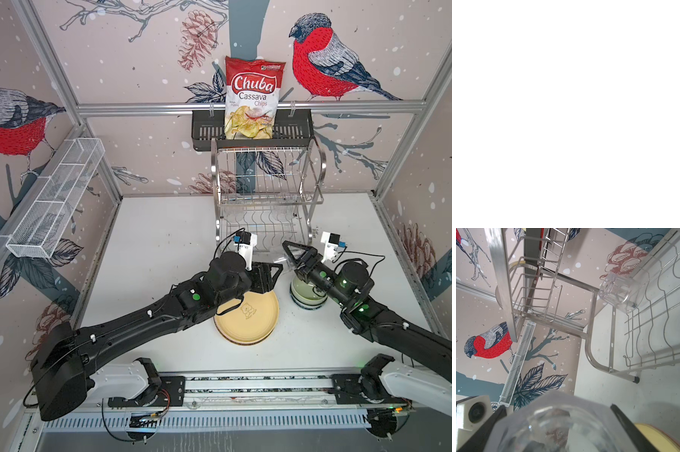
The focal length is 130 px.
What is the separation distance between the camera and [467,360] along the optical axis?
67.5cm

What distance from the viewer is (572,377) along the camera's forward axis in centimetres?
82.8

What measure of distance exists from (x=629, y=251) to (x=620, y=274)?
9.1cm

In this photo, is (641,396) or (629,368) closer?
(641,396)

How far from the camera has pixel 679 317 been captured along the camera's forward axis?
0.294 m

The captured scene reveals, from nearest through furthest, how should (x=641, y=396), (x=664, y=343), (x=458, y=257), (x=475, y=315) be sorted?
(x=664, y=343) < (x=641, y=396) < (x=458, y=257) < (x=475, y=315)

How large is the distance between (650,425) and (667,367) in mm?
128

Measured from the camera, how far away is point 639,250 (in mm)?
461

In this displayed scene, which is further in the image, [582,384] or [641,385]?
[582,384]

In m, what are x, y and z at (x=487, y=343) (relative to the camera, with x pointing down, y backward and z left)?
(0.020, -0.733, 0.474)

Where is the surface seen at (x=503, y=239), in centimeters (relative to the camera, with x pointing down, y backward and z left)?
(-6.7, -8.8, 4.6)

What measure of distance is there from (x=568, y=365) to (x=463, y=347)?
0.614m

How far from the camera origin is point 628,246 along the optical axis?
45.9cm

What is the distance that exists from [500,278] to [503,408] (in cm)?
10.3

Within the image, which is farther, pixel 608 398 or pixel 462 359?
pixel 462 359

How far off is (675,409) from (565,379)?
23.79 inches

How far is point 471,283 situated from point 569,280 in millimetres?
709

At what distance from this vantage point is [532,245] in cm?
33.5

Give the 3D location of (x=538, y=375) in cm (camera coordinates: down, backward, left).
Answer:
(19.6, -77.2, 17.8)

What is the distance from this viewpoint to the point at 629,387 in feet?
1.230

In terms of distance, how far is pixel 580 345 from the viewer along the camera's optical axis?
2.998 feet

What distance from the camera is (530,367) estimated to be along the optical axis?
77.1 centimetres

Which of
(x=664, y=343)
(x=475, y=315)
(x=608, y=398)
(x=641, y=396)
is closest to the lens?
(x=664, y=343)
